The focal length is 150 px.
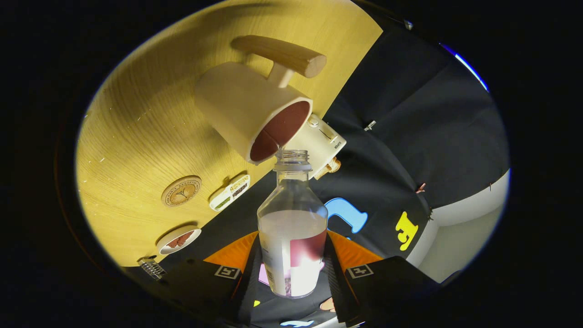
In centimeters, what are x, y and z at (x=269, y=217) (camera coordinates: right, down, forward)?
(-1.9, 4.0, 10.4)

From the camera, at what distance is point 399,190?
0.981 m

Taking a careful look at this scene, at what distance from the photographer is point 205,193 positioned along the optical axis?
30.5cm

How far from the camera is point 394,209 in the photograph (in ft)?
2.950

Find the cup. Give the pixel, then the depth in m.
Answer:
(253, 114), 0.078 m

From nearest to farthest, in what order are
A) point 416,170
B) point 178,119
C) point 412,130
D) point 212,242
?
point 178,119
point 212,242
point 412,130
point 416,170

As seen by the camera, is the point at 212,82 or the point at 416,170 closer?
the point at 212,82

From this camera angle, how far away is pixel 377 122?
0.996 metres

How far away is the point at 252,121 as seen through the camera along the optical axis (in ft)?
0.256

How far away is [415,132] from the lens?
0.833m

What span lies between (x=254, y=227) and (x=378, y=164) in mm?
977

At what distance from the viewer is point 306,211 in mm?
103

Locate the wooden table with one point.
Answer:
(132, 136)

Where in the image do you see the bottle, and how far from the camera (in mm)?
[293, 228], 98 mm

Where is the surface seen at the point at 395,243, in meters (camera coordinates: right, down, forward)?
(0.757, 0.634, 0.801)

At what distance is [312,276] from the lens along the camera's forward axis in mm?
104

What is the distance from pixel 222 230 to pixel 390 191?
1119 mm

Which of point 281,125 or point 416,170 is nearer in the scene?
point 281,125

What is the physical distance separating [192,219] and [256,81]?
412mm

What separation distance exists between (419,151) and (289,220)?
4.325 ft
